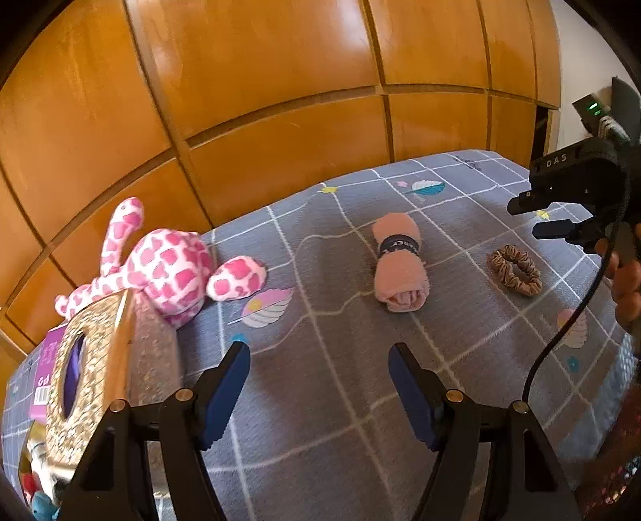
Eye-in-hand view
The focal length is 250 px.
Operator: The spot at x=475, y=129 — depth? Report lengths in inches.
Robot: 18 in.
Operator: is the spot at x=153, y=201 further away than 30 in from cam
Return a boolean.
Robot: False
Operator: Tell me the distance from the viewpoint to the spot at x=415, y=309. Report lengths in inches.
Robot: 8 in.
Operator: From the camera's point of view, how much farther is the spot at x=260, y=250 than the spot at x=370, y=391? Report lengths in inches.
Robot: 6 in.
Operator: Does the camera see the spot at x=230, y=310 from a shorter distance than the spot at x=331, y=209? Return a boolean.
Robot: True
